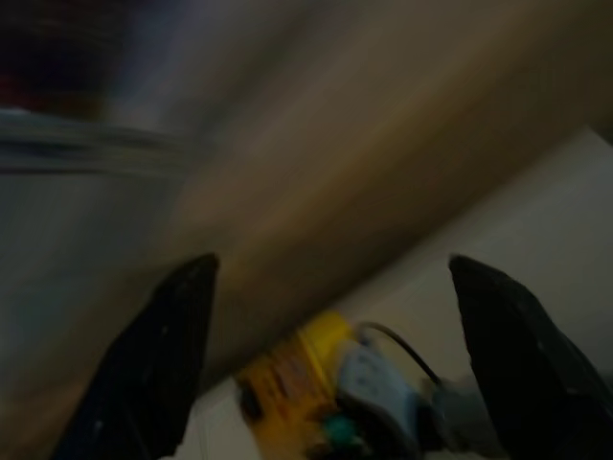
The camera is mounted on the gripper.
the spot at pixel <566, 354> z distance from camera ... 7 centimeters
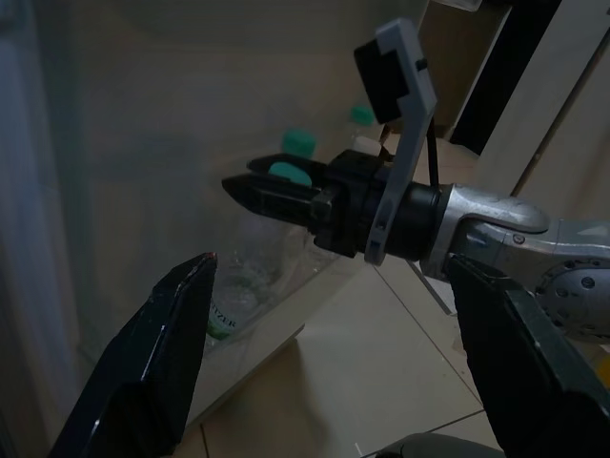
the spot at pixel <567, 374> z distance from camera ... 6 centimeters
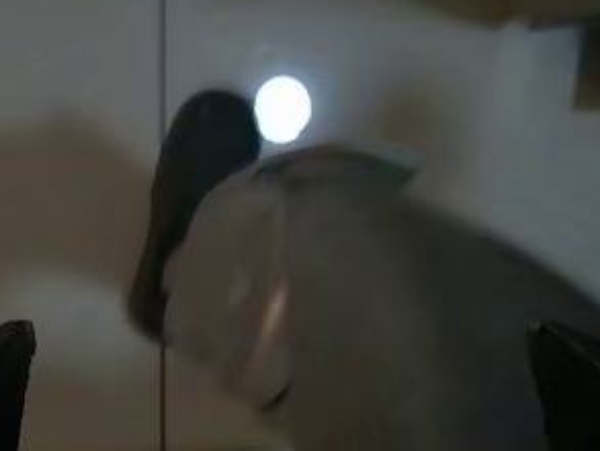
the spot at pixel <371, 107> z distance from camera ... 63 centimeters
